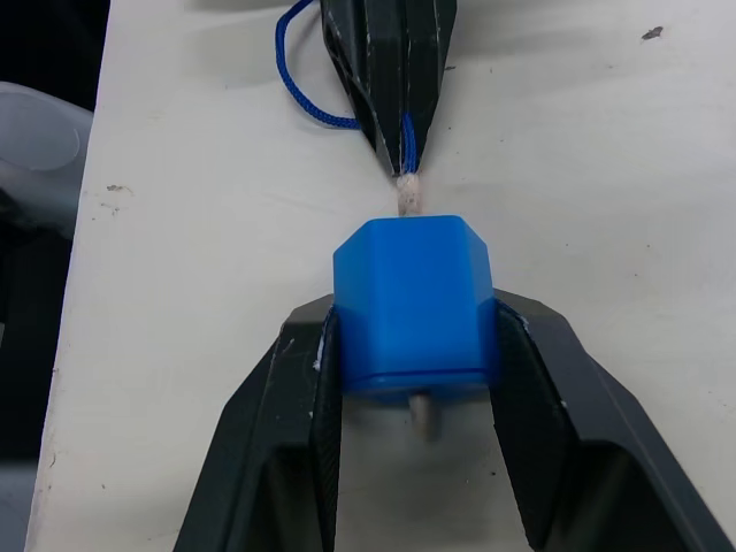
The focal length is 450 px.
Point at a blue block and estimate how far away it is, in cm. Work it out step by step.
Location: (415, 309)
Edges: (409, 217), (419, 389)
Size in pixels = √((419 - 409)² + (389 - 217)²) = 172 px
Real size ≈ 3.1 cm
Distance from the camera = focal length × real size / size in pixels = 450 × 3.1 / 172 = 8.1 cm
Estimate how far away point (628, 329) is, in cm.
9.5
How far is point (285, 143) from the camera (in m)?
0.120
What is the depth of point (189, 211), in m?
0.114
